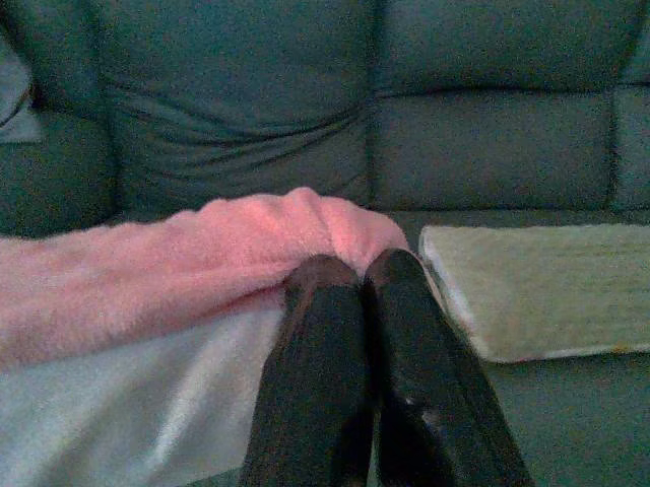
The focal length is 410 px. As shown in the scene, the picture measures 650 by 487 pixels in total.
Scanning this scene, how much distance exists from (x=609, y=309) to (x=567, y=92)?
1.841 ft

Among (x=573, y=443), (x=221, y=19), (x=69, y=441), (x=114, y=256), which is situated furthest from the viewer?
(x=221, y=19)

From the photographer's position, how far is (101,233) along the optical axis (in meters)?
0.129

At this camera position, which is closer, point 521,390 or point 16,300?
point 16,300

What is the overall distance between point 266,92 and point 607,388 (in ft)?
2.109

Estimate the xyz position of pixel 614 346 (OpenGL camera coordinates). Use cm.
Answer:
(30.4, -11.3, -42.6)

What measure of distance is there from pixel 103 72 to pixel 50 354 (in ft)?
2.703

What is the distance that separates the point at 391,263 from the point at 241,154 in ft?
2.239

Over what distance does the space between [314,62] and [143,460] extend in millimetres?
718

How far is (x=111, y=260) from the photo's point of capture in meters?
0.110

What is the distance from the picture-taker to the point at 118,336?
88 mm

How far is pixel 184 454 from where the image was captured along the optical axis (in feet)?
0.294

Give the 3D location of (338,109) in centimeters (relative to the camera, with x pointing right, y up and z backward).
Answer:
(2.4, 24.5, -76.4)

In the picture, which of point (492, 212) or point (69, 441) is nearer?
point (69, 441)

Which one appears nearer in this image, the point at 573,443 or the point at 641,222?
the point at 573,443

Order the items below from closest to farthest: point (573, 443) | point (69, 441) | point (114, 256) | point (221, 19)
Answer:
point (69, 441), point (114, 256), point (573, 443), point (221, 19)

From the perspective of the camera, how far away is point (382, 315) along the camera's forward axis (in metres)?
0.069

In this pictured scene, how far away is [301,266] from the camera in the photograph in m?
0.093

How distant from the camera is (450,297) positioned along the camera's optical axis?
0.495 meters

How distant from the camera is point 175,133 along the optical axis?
28.26 inches

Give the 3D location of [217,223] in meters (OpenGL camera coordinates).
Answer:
(-0.030, 0.004, -0.114)

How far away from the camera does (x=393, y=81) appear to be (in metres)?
0.788

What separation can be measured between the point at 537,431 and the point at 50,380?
1.511ft
